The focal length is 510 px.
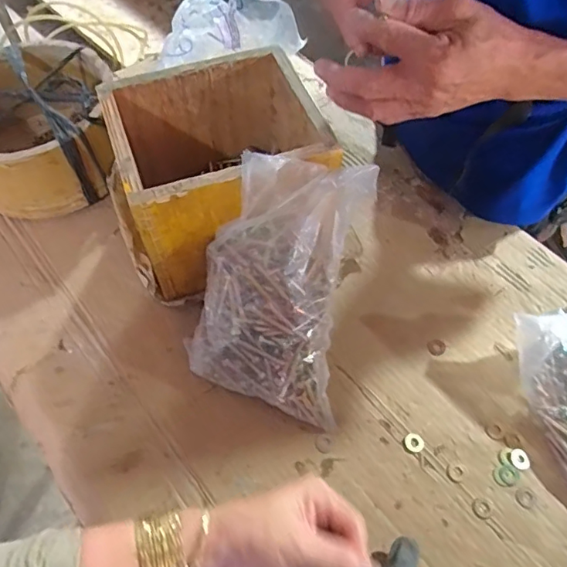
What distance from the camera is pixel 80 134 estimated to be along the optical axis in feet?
1.959

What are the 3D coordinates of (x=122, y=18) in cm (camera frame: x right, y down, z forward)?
(-71.6, -117.7, 225.5)

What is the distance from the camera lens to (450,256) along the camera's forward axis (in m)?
0.643

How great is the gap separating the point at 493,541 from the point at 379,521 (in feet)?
0.344

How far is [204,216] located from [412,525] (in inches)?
13.97

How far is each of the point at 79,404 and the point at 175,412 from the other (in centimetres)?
10.5

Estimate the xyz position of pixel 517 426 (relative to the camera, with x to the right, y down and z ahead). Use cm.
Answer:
(24.2, 14.8, 52.5)

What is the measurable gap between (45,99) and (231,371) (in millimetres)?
432

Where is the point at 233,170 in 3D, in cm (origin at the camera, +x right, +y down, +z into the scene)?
(-4.7, -10.6, 47.5)

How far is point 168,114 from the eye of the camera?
582mm

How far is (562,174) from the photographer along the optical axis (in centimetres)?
57.2

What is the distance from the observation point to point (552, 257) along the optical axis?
649mm

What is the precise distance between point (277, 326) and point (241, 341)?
3.8 centimetres

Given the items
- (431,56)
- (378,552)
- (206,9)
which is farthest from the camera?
(206,9)

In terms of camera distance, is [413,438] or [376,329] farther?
[376,329]

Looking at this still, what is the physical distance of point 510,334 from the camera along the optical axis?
23.19 inches

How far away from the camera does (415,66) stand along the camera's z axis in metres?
0.403

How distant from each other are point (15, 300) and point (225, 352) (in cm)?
29.1

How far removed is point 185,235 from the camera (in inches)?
20.17

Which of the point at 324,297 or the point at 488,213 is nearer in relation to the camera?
the point at 324,297

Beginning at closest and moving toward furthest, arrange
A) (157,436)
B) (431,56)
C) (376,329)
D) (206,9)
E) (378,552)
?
1. (431,56)
2. (378,552)
3. (157,436)
4. (376,329)
5. (206,9)

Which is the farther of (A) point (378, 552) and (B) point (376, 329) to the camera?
(B) point (376, 329)

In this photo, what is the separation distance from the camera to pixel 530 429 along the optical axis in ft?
1.715
